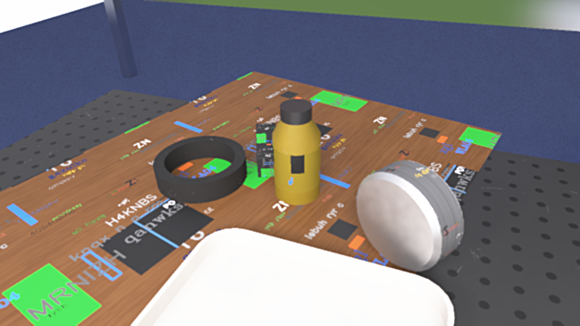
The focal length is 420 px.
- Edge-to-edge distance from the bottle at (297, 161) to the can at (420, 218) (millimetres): 61
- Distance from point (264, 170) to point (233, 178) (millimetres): 40
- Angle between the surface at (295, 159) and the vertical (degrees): 0
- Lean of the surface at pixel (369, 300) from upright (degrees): 90
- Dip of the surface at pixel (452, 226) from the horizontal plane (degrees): 70
